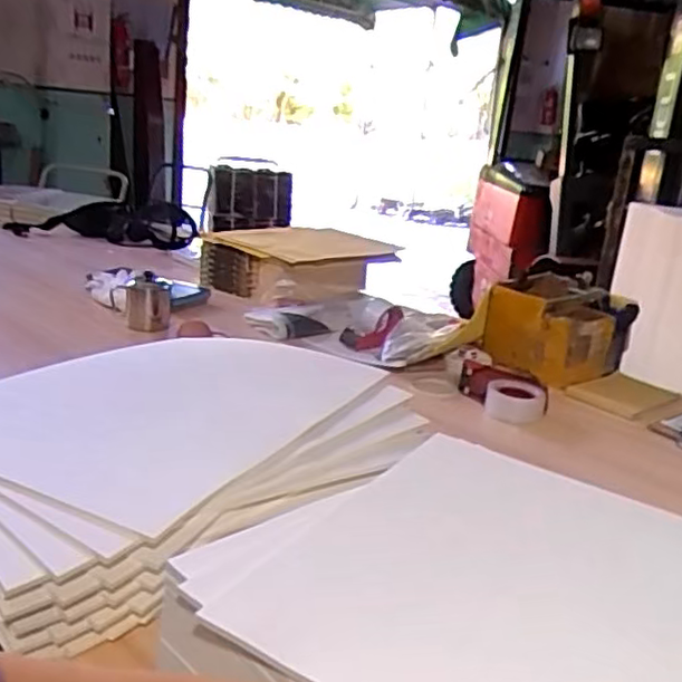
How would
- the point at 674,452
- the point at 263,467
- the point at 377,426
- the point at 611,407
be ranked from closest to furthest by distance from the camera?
the point at 263,467
the point at 377,426
the point at 674,452
the point at 611,407

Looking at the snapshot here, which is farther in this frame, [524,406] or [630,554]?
[524,406]

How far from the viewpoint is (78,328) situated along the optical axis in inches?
57.91

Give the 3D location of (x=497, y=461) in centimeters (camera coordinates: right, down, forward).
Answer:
(15.2, 11.7, 71.2)

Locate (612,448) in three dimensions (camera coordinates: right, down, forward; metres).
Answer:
(0.428, 0.169, 1.155)

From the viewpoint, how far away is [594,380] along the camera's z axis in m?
1.383

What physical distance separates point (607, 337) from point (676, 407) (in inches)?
6.77

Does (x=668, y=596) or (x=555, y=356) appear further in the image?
(x=555, y=356)

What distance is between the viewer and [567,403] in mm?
1274

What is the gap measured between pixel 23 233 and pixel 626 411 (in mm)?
1751

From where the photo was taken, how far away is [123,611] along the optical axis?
0.625 metres

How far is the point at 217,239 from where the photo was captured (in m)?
1.815

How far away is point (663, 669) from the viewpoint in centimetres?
54.7

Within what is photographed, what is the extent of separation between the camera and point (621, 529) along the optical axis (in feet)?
2.065

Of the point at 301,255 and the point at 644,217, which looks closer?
the point at 301,255

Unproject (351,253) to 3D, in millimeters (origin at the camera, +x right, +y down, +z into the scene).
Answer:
(25, -212, 1782)

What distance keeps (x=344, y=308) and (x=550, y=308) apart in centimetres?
43.7

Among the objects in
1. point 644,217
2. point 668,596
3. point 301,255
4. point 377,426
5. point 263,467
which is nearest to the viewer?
point 668,596

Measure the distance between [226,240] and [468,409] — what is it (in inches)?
33.40

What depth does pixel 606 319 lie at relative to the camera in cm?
135.1

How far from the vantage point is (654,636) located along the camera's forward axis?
1.858 ft

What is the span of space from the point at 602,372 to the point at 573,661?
89.9 centimetres

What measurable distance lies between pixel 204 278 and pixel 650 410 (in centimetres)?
106.8
